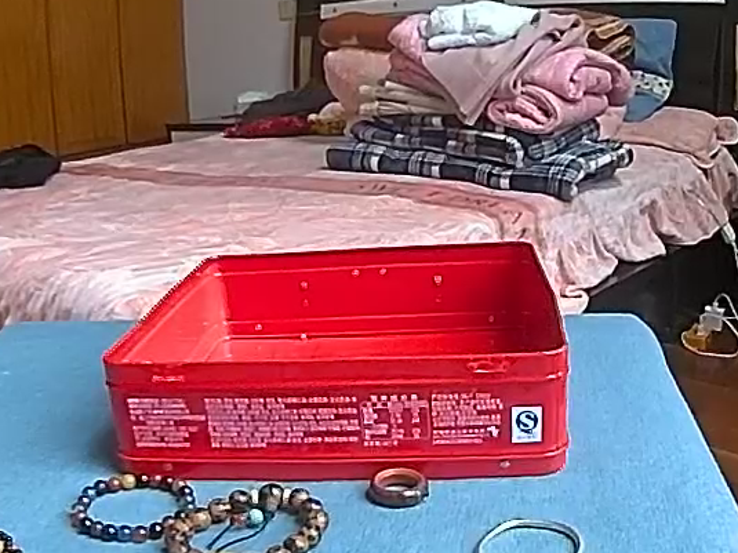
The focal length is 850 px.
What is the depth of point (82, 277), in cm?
101.6
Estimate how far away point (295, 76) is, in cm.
348.3
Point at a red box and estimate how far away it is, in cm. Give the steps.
Location: (341, 363)
Opposite edges: (107, 378), (566, 356)
Size in pixels = √((566 − 107)² + (378 − 356)²) = 460 px
Real size ≈ 23.6 cm
Distance = focal length × real size ÷ size in pixels = 850 × 23.6 ÷ 460 = 43.6 cm
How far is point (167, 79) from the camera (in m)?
3.88
